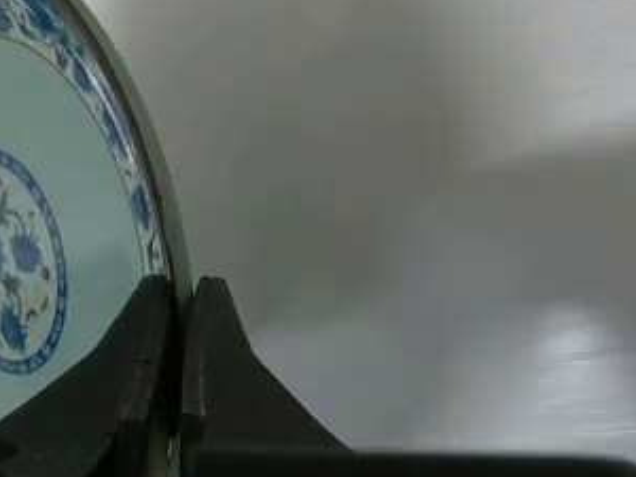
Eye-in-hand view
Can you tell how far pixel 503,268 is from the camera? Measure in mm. approximately 151 mm
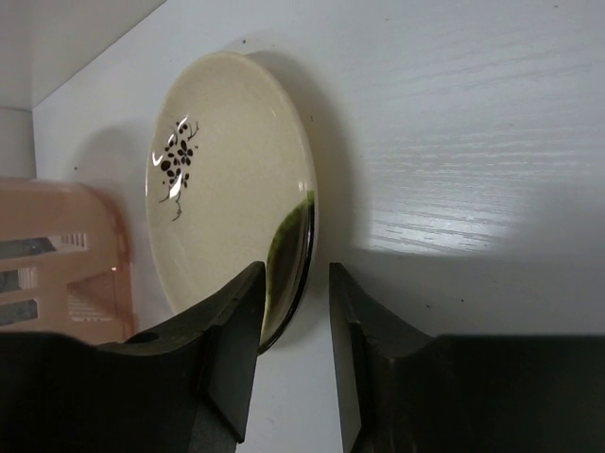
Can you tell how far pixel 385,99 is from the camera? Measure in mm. approximately 130 mm
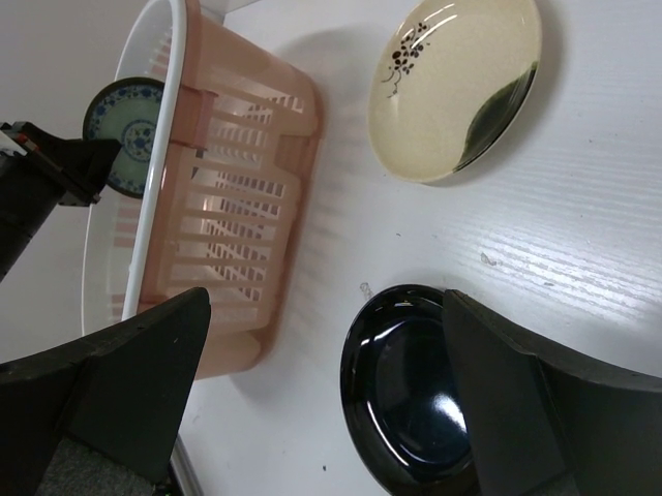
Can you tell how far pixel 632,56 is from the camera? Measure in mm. approximately 214 mm
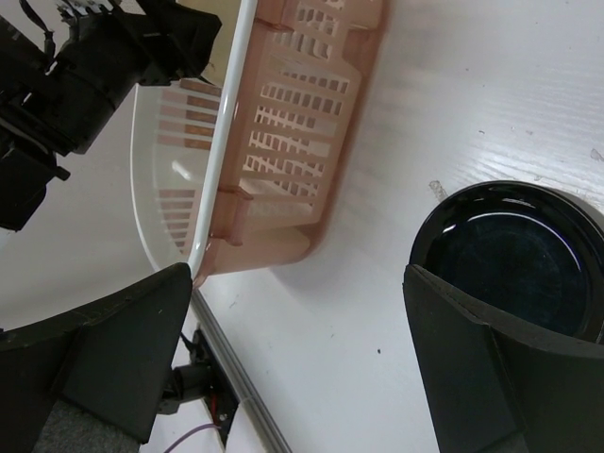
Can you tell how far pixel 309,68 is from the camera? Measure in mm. approximately 330 mm
